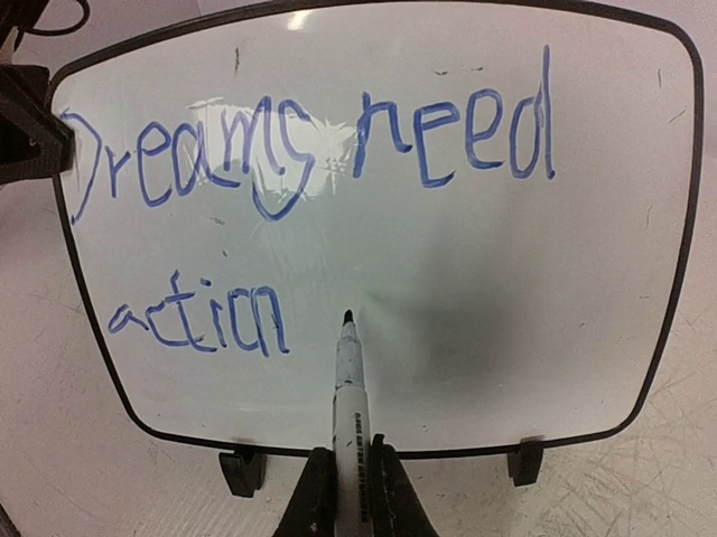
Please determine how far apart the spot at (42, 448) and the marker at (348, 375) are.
28.2cm

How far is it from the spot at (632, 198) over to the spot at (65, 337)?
39.7cm

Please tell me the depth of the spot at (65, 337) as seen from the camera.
26.9cm

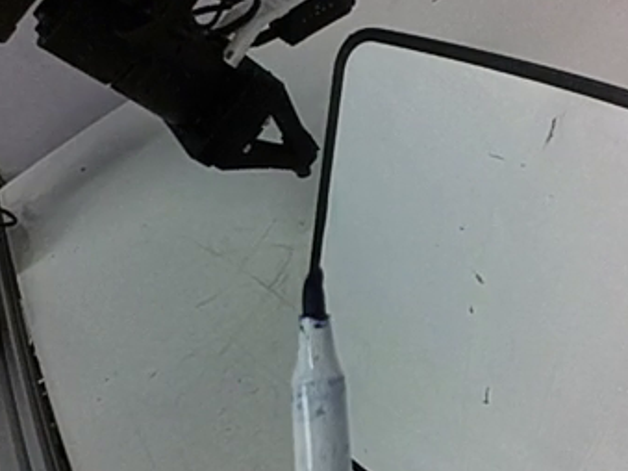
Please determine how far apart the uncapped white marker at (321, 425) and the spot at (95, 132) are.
65.8cm

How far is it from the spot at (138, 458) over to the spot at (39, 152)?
46.6cm

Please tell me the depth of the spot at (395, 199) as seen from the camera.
26.0cm

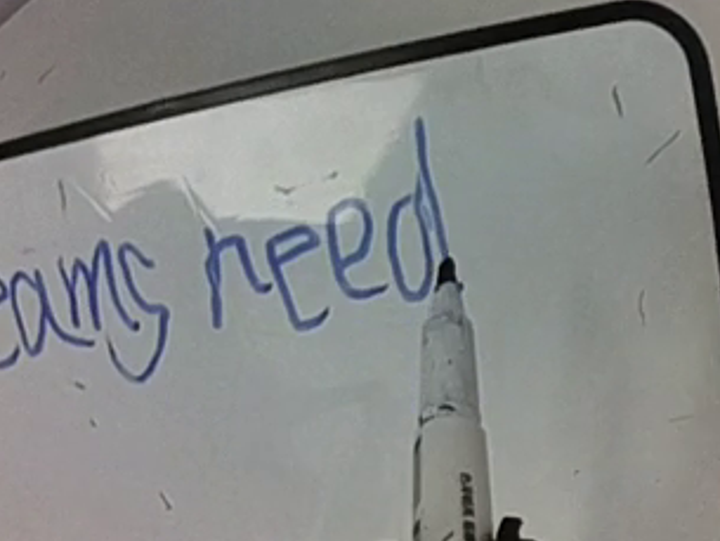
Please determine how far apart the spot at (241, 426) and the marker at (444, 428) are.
15.2cm

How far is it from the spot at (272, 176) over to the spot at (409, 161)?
3.9cm

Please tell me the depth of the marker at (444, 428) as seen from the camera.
10.8cm

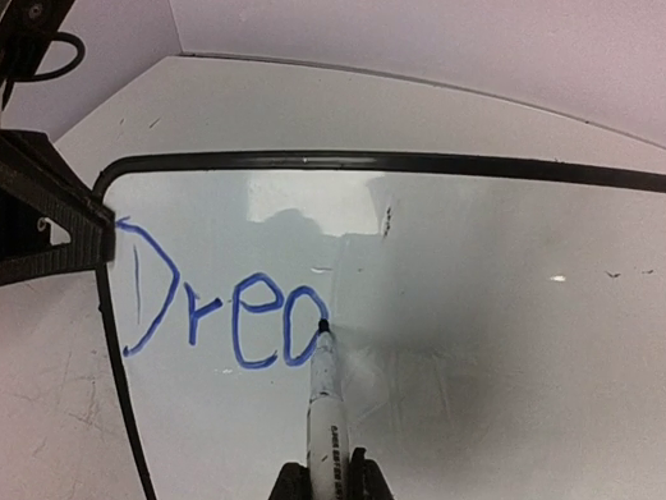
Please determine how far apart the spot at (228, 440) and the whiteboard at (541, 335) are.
12.3cm

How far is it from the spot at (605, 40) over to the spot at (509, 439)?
49.9cm

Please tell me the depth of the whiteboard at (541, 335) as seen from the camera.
13.8cm

